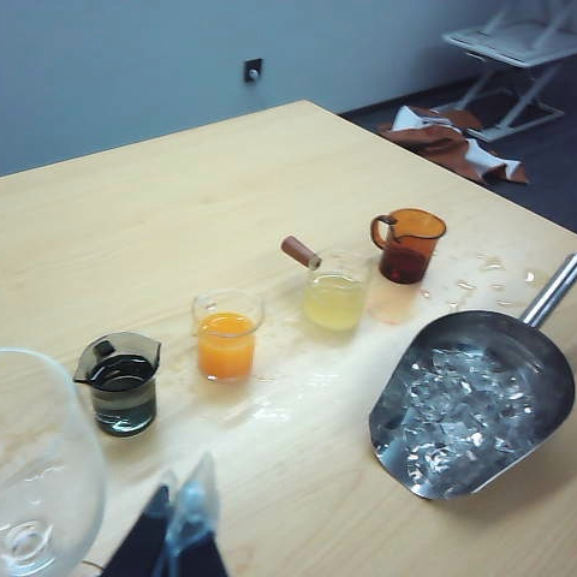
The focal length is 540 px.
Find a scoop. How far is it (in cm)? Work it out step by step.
Location: (477, 403)
Endpoints: (450, 314), (542, 443)
Size in the image = √((542 - 450)² + (443 - 314)²) = 158 px
Physical size ≈ 12.2 cm
Distance from the camera = focal length · physical size / size in the image = 540 · 12.2 / 158 = 41.7 cm
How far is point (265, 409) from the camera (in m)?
0.45
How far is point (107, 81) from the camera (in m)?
1.90
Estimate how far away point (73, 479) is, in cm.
21.8
